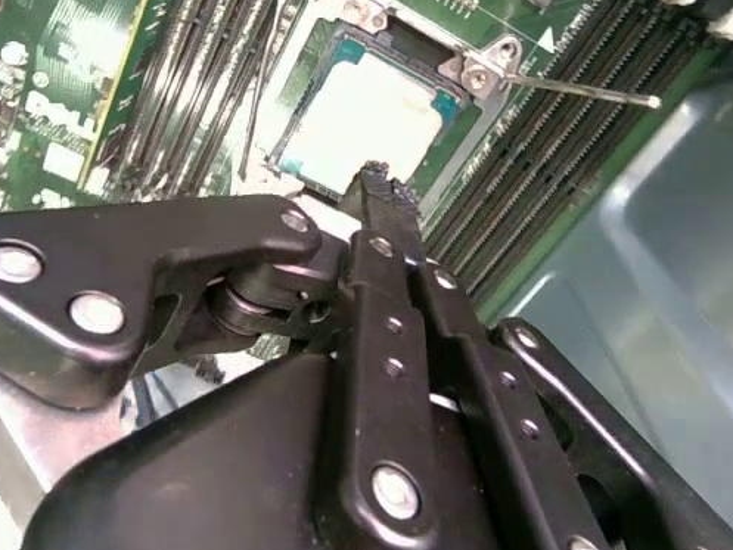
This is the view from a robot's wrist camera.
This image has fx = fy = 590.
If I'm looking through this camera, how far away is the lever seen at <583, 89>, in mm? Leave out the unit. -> 154
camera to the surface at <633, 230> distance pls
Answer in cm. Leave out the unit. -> 20.9
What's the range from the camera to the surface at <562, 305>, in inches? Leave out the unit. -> 8.8
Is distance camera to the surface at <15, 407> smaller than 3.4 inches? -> yep
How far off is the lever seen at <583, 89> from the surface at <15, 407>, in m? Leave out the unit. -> 0.147
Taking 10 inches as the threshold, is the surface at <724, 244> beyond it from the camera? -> nope
